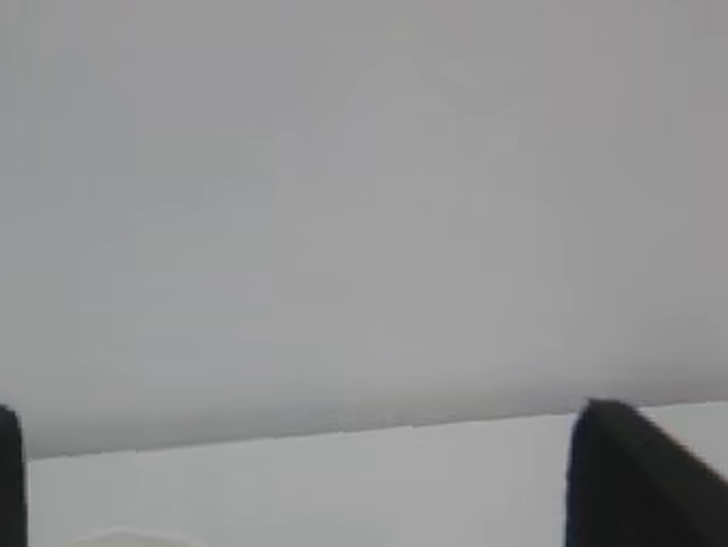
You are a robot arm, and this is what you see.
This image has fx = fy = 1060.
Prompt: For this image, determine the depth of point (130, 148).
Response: About 41.5 centimetres

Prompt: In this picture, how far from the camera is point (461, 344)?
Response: About 52.0 centimetres

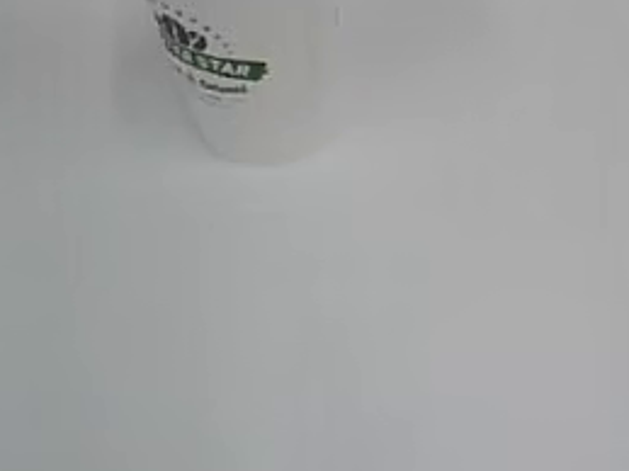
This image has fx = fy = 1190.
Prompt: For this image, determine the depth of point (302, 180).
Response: About 49.5 centimetres

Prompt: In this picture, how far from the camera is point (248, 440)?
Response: About 40.9 centimetres

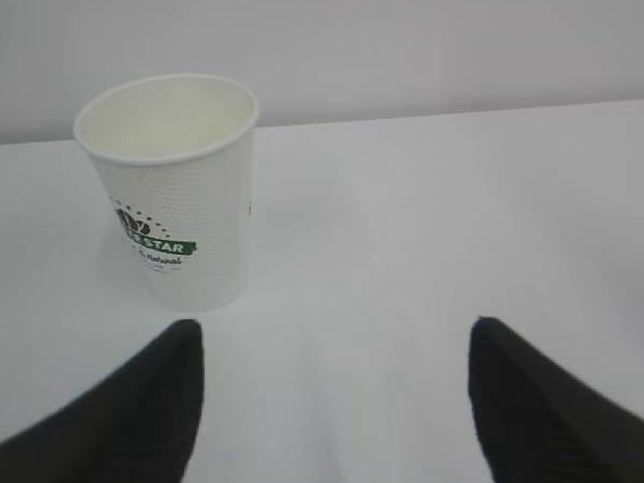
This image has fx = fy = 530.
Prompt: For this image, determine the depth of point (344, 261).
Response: About 34.3 centimetres

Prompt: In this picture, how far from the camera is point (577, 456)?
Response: About 7.6 centimetres

